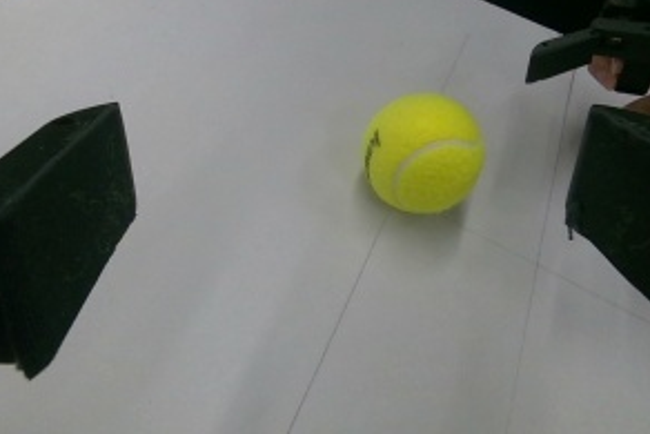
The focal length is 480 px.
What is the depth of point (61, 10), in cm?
32.7
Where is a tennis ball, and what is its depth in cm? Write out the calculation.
Position in the image: (424, 152)
Opposite edges: (366, 152), (484, 152)
Span in the image = 484 − 366 = 118 px
Real span ≈ 6.2 cm
Depth = focal length × real span / span in the image = 480 × 6.2 / 118 = 25.2 cm
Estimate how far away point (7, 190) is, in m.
0.063
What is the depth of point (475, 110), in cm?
35.7
